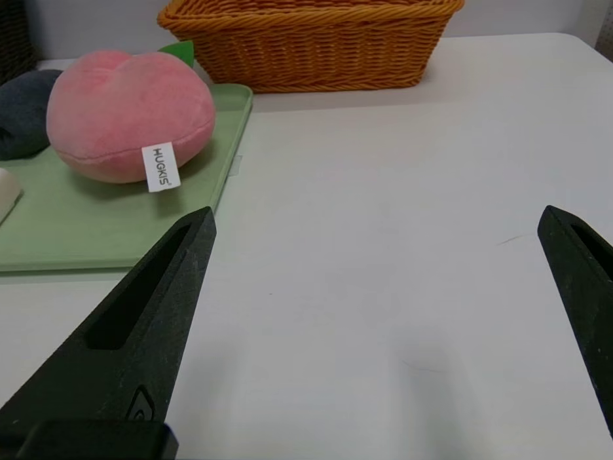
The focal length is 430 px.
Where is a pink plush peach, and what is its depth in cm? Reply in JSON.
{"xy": [130, 103], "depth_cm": 28.8}
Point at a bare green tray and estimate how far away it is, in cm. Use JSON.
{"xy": [83, 223], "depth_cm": 30.3}
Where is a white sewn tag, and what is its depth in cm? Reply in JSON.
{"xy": [159, 154], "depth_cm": 29.2}
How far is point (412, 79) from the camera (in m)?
0.450
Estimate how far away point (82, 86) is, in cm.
29.0
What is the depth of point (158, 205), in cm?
31.5
